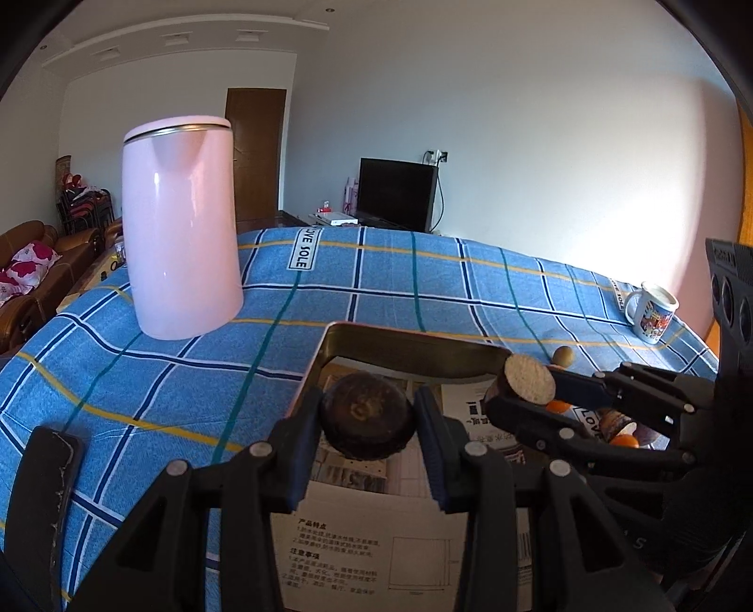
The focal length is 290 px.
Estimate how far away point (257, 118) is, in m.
3.095
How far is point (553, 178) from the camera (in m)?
1.011
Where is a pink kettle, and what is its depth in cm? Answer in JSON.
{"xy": [181, 236], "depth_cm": 21.0}
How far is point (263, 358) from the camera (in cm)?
23.9
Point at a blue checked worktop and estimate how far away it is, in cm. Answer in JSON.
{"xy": [424, 292], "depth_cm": 37.0}
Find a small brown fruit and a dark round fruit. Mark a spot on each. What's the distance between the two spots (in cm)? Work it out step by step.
Small brown fruit: at (563, 357), depth: about 26.4 cm
Dark round fruit: at (367, 415), depth: about 9.7 cm
Difference in the image plane: about 21.6 cm
Depth difference = 26.4 - 9.7 = 16.7 cm
Total distance = sqrt(difference in the image plane^2 + depth difference^2) = sqrt(21.6^2 + 16.7^2) = 27.3 cm
